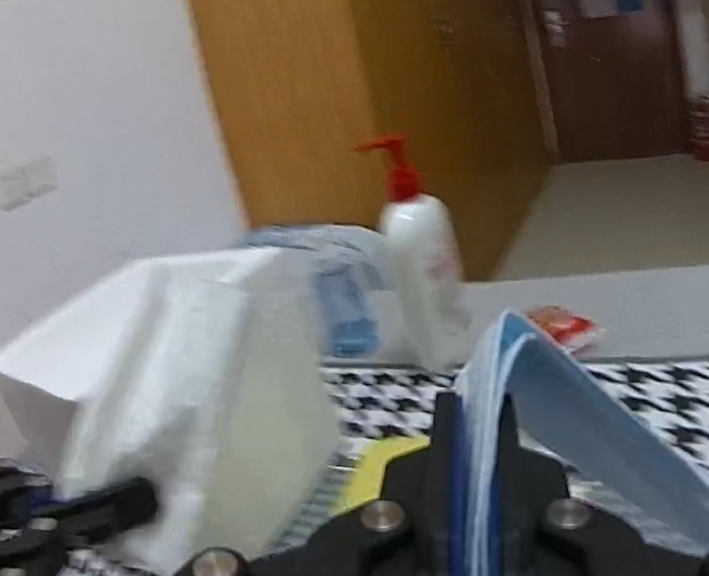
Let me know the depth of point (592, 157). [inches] 140 in
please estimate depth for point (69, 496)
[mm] 174 mm
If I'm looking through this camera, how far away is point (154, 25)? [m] 1.49 m
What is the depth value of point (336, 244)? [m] 1.59 m
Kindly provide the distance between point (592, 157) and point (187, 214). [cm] 301 cm
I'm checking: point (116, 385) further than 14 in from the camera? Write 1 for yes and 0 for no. 0
